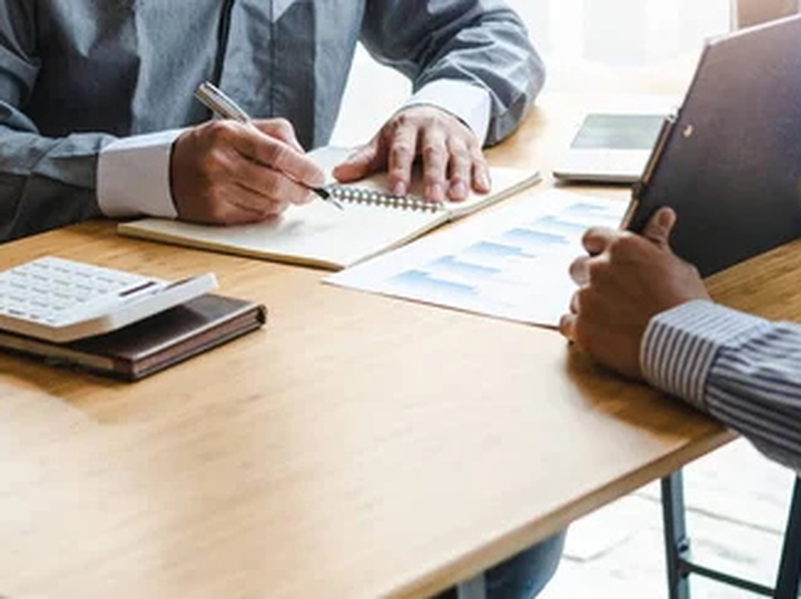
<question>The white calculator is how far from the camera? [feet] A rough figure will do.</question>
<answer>5 feet.</answer>
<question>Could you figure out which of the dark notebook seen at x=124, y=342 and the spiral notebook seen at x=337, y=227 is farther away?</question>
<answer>The spiral notebook.</answer>
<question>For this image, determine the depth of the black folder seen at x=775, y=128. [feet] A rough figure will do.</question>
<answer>5 feet.</answer>
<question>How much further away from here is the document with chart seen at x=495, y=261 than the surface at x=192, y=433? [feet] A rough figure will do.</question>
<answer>1 foot.</answer>
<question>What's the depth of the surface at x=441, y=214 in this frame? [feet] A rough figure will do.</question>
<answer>6 feet.</answer>
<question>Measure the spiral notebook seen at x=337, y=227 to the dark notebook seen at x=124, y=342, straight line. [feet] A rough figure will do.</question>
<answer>1 foot.</answer>
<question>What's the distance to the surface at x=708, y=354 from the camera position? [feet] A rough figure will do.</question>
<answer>5 feet.</answer>
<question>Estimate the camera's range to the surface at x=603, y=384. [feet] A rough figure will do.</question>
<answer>5 feet.</answer>
